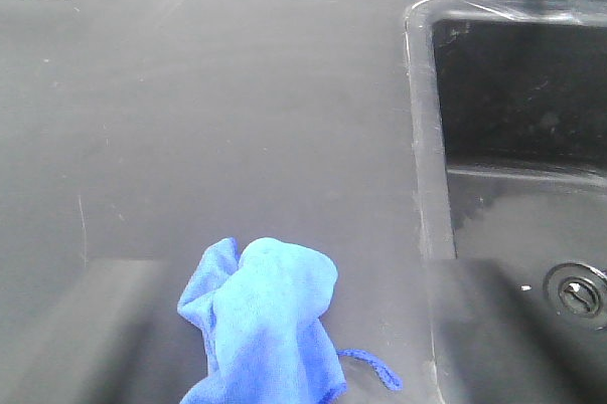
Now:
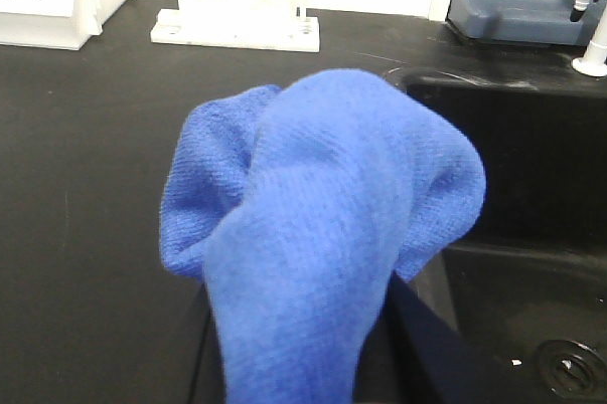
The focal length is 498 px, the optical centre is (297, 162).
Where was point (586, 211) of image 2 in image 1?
out of view
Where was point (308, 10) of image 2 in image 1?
out of view
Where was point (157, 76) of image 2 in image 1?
[157, 30]
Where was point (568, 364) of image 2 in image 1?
[576, 287]
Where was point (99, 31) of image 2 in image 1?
out of view
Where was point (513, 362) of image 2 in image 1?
[523, 288]
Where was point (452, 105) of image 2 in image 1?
[482, 40]
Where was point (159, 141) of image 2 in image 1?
[166, 122]
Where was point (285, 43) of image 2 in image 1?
out of view
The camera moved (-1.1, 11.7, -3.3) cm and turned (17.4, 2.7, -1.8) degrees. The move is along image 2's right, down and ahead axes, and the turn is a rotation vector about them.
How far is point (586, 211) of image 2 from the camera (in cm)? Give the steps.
Match in image 1: out of view, so can't triangulate
Depth ≈ 70.0 cm
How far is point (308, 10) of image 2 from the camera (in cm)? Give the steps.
Match in image 1: out of view, so can't triangulate
Depth ≈ 76.3 cm
